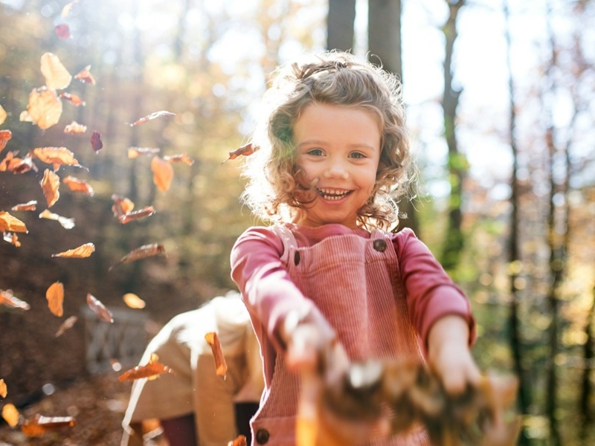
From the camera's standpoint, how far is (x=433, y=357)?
4.63ft

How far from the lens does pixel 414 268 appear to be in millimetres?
1744

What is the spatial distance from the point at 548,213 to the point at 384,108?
683 inches

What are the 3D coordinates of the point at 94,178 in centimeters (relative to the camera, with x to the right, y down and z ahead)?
(-474, -104, 1451)

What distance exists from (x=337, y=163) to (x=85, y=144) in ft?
42.3

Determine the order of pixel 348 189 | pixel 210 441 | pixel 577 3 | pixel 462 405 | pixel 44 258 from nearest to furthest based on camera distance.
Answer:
1. pixel 462 405
2. pixel 348 189
3. pixel 210 441
4. pixel 44 258
5. pixel 577 3

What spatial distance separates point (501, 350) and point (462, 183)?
22.7 feet

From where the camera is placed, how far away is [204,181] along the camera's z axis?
54.8ft

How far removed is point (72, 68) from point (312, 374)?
13.7m

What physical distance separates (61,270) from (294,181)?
1264 centimetres

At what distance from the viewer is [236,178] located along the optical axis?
16070 millimetres

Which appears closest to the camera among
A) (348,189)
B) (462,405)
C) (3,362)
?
(462,405)

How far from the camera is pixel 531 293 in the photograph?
1017 inches

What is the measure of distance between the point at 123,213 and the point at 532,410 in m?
15.2

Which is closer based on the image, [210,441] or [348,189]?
[348,189]

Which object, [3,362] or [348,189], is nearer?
[348,189]

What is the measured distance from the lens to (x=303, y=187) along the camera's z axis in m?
2.01

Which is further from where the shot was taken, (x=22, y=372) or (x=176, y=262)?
(x=176, y=262)

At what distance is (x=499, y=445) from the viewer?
1232 mm

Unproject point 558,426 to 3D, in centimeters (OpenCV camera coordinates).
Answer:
(795, 619, 1791)

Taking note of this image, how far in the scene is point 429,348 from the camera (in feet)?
4.87

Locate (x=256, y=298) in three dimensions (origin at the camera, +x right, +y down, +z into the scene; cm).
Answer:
(-10, 19, 154)

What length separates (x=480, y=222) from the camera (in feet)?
39.9
